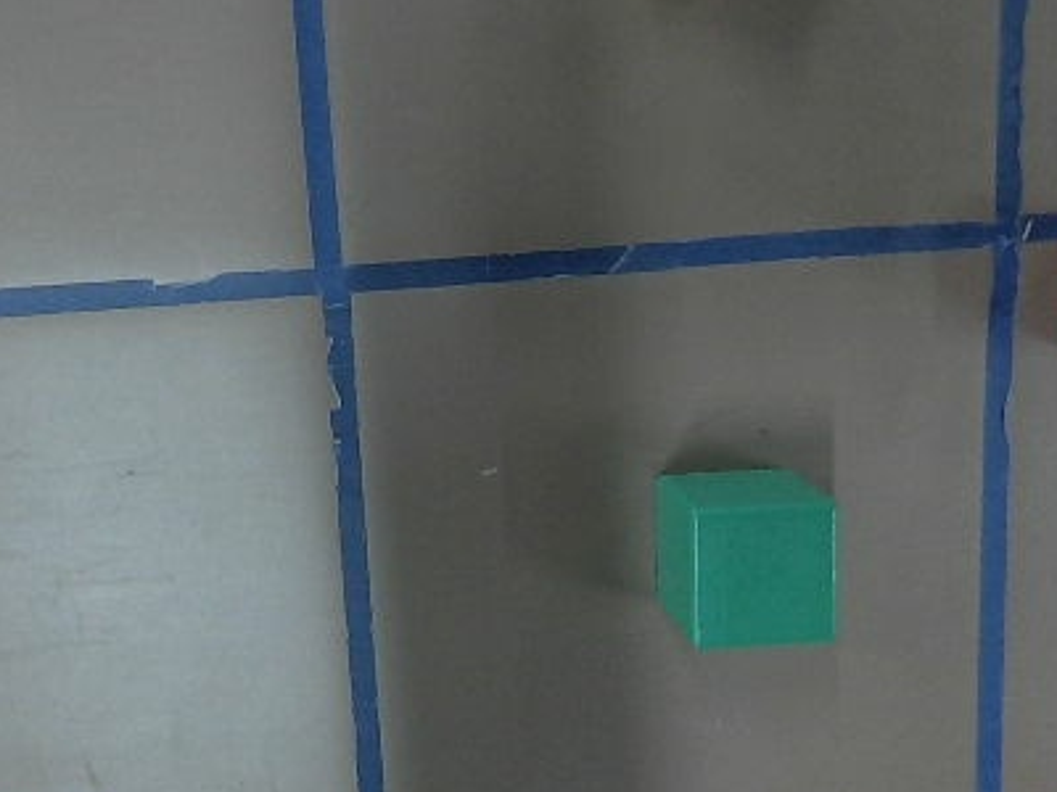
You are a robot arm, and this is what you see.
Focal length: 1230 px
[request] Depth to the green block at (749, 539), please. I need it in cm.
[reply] The camera is 40.7 centimeters from the green block at (749, 539).
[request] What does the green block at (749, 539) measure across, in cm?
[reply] 6.2 centimeters, roughly.
